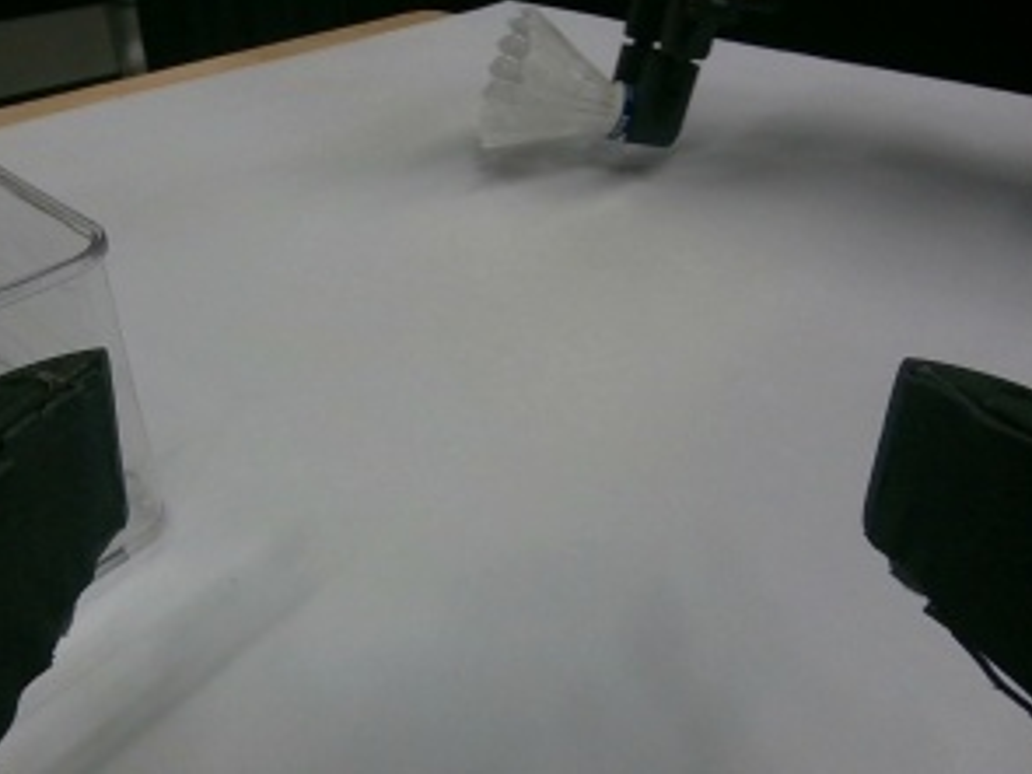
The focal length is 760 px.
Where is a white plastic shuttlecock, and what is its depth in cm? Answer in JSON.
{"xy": [554, 99], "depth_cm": 34.8}
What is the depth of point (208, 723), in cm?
15.0
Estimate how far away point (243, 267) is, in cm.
29.3
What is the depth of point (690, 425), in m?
0.226
